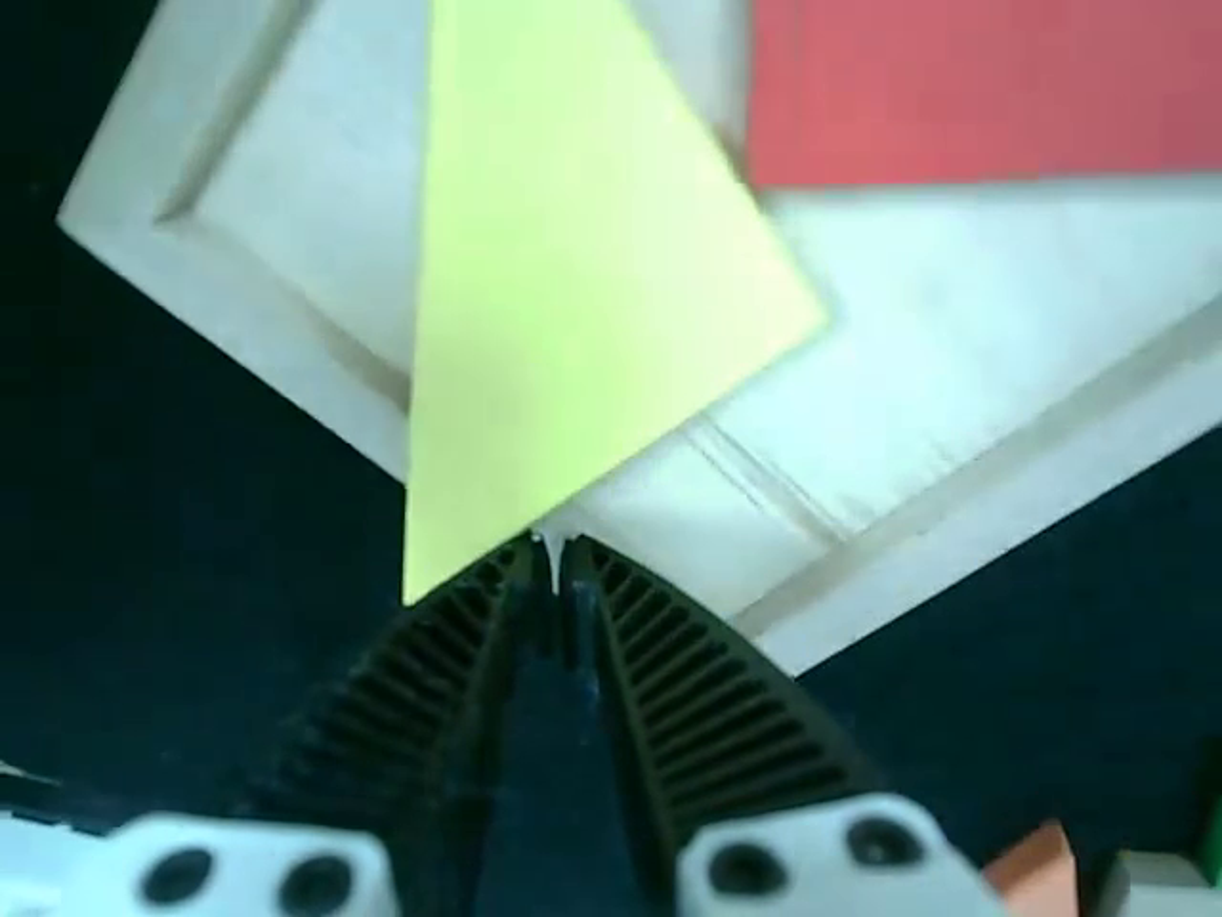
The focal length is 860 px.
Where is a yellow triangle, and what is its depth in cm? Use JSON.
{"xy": [608, 281], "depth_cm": 11.1}
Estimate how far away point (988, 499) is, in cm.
12.7
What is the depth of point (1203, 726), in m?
0.148
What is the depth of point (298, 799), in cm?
8.3
